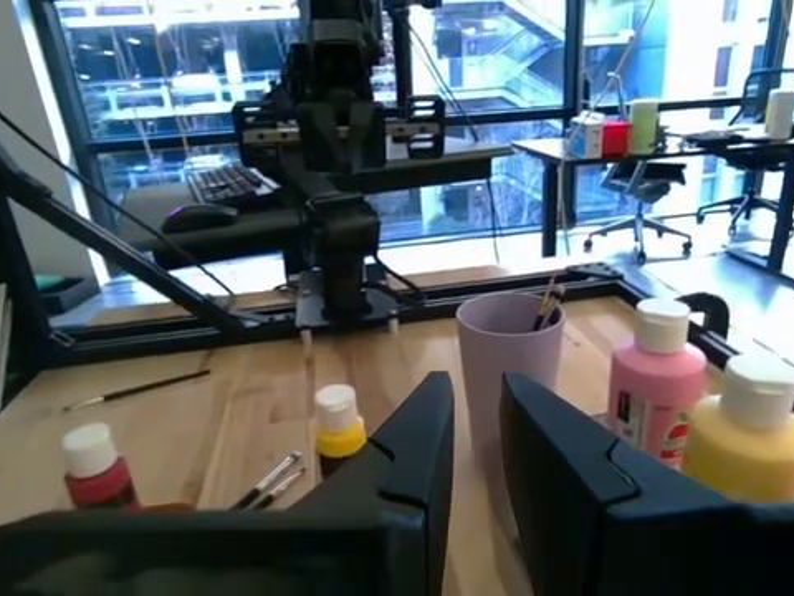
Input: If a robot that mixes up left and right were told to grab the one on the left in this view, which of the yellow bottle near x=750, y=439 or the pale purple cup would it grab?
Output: The yellow bottle.
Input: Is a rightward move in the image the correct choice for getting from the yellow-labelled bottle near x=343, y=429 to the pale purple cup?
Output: Yes.
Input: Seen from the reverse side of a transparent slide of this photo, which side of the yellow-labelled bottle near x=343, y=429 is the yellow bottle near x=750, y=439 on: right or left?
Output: Left.
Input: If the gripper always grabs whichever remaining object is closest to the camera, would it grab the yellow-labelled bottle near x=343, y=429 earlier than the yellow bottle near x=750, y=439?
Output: No.
